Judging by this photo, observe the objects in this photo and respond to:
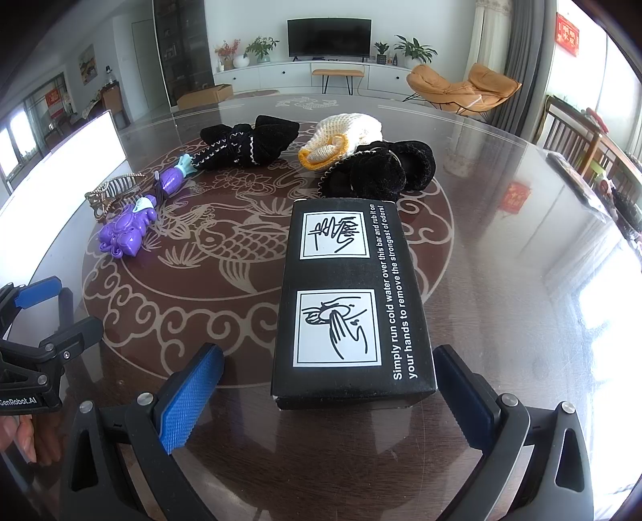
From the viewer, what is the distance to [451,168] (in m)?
0.230

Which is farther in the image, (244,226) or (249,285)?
(244,226)

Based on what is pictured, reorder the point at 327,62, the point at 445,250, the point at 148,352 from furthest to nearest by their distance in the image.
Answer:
the point at 327,62
the point at 445,250
the point at 148,352

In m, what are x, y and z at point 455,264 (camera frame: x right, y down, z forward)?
(0.089, -0.007, 0.151)

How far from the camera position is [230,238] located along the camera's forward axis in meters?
0.163

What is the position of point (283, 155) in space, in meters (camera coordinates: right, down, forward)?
(-0.043, -0.122, 0.232)

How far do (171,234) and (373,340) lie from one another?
17.0cm

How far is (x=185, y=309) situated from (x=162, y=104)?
4.237 metres

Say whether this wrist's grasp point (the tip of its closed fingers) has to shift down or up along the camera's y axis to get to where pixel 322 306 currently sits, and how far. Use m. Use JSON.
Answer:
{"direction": "up", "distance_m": 0.024}

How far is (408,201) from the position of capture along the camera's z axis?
18.8cm

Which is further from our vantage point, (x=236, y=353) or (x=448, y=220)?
(x=448, y=220)

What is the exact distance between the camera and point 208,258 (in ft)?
0.499

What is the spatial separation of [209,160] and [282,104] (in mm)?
262

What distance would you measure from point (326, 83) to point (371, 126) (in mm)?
2568

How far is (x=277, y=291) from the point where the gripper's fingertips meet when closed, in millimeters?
40

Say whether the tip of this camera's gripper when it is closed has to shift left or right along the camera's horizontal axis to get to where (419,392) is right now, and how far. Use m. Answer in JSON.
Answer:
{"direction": "right", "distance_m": 0.032}

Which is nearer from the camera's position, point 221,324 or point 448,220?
point 221,324

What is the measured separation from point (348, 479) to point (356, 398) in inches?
1.89

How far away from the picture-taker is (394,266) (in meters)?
0.107

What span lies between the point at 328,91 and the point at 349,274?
272.7cm

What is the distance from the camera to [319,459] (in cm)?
8.6

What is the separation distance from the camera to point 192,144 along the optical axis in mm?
276

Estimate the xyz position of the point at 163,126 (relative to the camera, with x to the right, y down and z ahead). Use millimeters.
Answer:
(-341, -312, 369)

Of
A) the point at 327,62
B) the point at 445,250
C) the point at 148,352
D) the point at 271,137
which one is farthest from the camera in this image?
the point at 327,62

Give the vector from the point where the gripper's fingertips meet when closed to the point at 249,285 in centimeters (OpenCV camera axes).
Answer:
(-4.5, -3.0, 1.1)

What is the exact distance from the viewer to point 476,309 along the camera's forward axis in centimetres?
13.0

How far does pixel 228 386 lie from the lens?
106mm
